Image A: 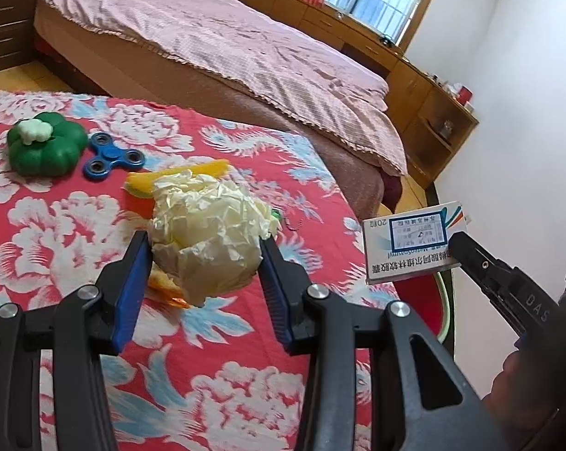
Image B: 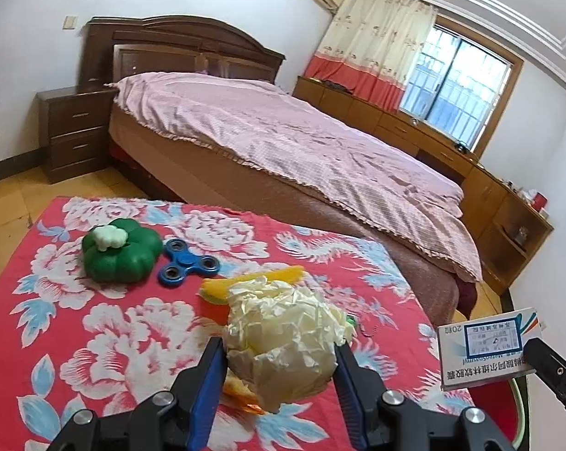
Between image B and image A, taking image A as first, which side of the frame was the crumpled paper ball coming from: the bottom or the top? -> The top.
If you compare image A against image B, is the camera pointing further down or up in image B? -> Up.
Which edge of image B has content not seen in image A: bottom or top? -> Top.
